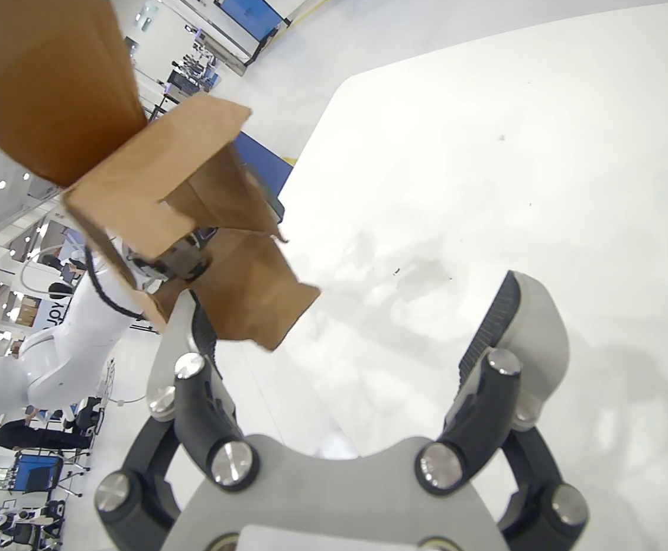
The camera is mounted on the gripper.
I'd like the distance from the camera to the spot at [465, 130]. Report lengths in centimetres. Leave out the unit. 39.4
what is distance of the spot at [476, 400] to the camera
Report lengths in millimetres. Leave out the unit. 67
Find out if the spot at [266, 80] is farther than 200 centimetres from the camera yes
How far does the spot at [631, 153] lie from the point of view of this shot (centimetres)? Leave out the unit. 24.9
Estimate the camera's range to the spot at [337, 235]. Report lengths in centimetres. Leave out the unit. 50.0
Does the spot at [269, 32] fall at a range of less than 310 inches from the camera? yes
